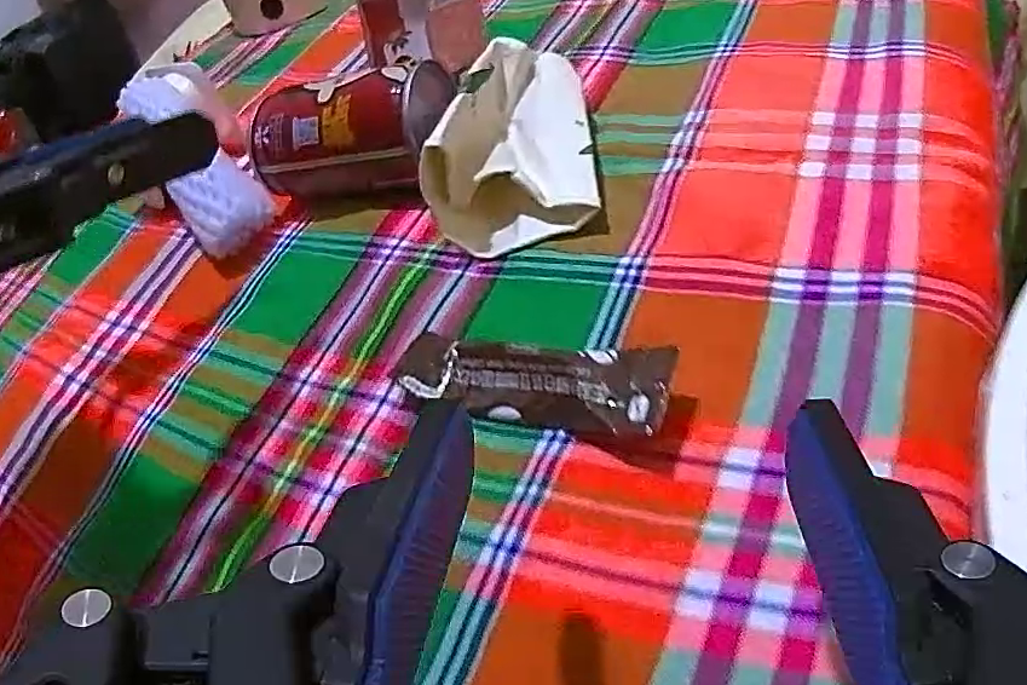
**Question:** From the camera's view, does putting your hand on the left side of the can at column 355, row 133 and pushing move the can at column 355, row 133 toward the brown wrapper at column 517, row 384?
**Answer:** yes

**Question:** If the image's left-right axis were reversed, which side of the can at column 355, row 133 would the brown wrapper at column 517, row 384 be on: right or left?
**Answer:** left

